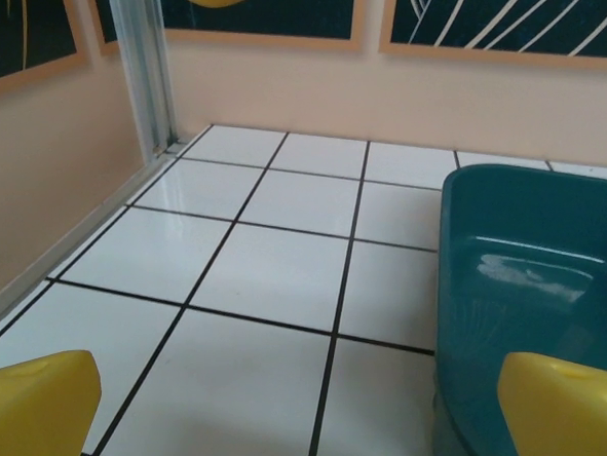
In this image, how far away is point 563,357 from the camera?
0.240 metres

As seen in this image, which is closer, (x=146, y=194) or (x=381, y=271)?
(x=381, y=271)

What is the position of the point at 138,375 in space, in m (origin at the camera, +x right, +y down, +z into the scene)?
(-0.092, 0.082, 0.223)

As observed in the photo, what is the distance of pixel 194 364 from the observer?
0.756ft

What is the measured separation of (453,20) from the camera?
402 millimetres

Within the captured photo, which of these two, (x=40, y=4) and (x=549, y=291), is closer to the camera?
(x=549, y=291)

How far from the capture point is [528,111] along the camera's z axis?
0.436 metres

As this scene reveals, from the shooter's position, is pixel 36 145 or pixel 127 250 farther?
pixel 36 145

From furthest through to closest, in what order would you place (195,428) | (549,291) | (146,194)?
(146,194) → (549,291) → (195,428)

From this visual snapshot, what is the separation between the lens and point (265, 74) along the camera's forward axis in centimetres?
47.0

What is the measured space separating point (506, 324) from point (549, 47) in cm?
29.8

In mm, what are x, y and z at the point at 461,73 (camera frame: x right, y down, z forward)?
(166, -163, 428)

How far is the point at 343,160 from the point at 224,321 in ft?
0.821

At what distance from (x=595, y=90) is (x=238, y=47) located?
14.85 inches

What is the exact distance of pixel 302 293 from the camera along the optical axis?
0.280m

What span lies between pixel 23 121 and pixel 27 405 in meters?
0.341

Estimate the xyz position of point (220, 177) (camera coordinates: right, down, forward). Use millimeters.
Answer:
(-84, -51, 407)

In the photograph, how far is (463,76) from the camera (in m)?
0.430

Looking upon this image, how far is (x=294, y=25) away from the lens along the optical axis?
43.3 cm

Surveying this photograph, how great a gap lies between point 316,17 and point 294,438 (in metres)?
0.396

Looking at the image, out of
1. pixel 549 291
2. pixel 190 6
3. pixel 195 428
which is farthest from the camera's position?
pixel 190 6

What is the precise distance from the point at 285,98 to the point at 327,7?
10.8 centimetres

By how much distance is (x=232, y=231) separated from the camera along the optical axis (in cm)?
33.4
